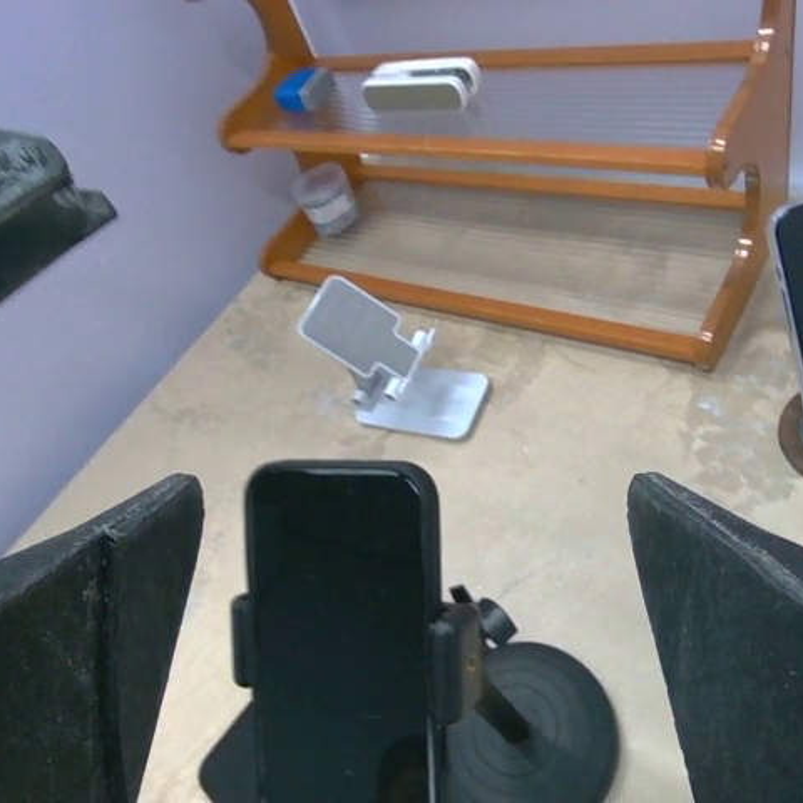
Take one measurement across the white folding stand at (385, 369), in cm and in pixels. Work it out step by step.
Real size ≈ 15.9 cm
Edge pixels: (301, 321), (474, 420)
Apparent size = √((474 - 301)² + (420 - 321)²) = 199 px
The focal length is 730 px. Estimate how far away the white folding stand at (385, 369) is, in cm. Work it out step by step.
Depth = focal length · real size / apparent size = 730 · 15.9 / 199 = 58.3 cm
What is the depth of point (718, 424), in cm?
52.0
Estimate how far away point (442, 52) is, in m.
0.675
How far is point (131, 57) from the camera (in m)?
0.669
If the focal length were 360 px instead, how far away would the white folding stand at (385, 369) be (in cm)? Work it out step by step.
Depth = focal length · real size / apparent size = 360 · 15.9 / 199 = 28.8 cm
